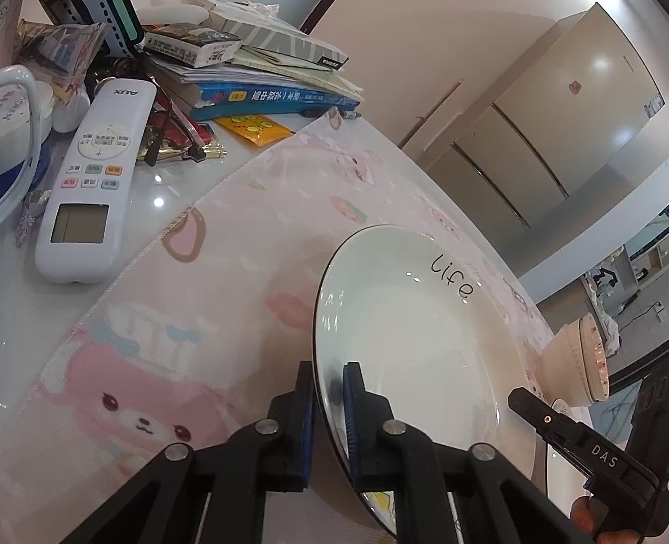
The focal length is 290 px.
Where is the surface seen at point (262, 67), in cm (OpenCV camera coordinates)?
(-5.9, -17.7, 20.2)

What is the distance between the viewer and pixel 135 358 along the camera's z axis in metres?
0.086

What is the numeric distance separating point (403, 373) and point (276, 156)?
175 millimetres

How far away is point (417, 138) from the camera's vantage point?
1292 mm

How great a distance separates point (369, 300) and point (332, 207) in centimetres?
8.0

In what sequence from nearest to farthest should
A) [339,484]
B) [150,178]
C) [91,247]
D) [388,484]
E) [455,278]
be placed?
[388,484], [91,247], [339,484], [150,178], [455,278]

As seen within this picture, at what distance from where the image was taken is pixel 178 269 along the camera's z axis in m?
0.116

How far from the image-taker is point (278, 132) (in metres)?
0.228

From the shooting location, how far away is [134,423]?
0.074m

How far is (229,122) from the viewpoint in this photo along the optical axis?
0.201 metres

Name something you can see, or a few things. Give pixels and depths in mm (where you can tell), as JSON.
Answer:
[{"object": "white remote", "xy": [92, 181], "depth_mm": 89}, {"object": "fridge", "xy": [556, 114]}]

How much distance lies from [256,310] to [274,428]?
0.217 feet

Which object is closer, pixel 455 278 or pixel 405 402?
pixel 405 402

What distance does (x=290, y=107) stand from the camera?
10.31 inches

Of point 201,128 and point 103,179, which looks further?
point 201,128

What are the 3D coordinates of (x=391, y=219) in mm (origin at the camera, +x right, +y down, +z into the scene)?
(51, -48, 257)

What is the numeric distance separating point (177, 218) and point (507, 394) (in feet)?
0.853

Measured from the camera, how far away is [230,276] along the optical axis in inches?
5.17
